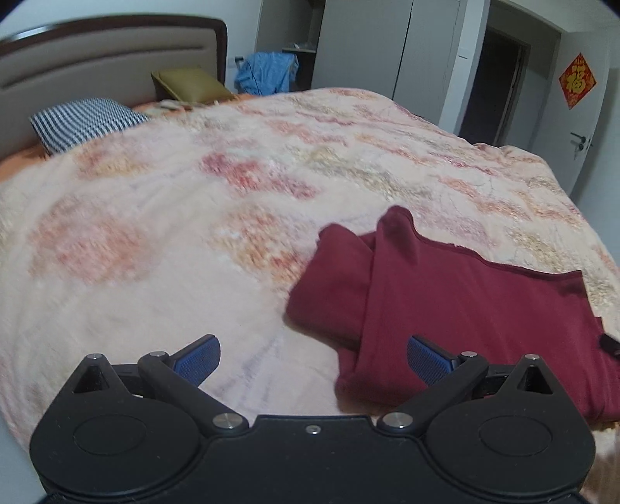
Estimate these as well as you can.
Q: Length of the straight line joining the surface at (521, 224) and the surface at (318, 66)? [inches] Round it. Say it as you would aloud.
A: one hundred four inches
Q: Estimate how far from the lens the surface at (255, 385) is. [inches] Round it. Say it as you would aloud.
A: eight inches
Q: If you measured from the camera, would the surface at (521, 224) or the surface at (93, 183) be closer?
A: the surface at (93, 183)
